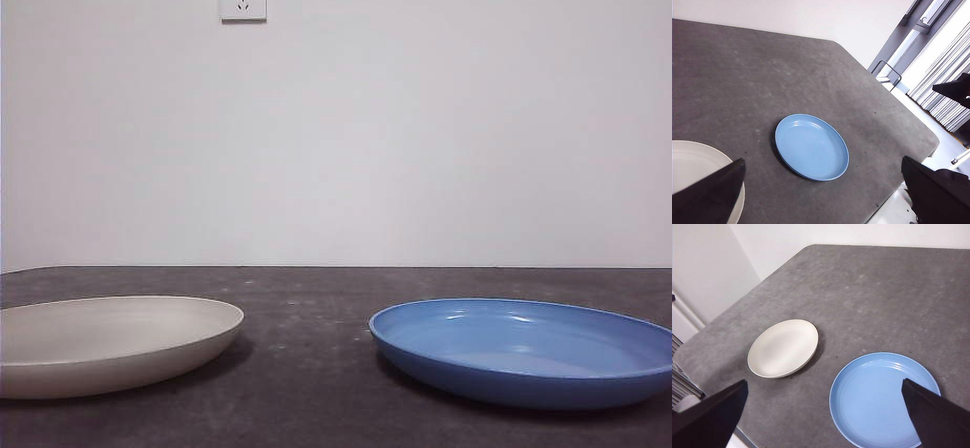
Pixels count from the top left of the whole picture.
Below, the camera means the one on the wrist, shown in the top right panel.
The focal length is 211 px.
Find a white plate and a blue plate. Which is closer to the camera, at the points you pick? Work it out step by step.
White plate: at (695, 168), depth ~ 37.8 cm
Blue plate: at (812, 147), depth ~ 53.9 cm
Comparison: 37.8 < 53.9
Answer: white plate
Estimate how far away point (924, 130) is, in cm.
95.3
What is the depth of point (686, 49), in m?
0.583
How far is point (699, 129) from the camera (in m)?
0.433
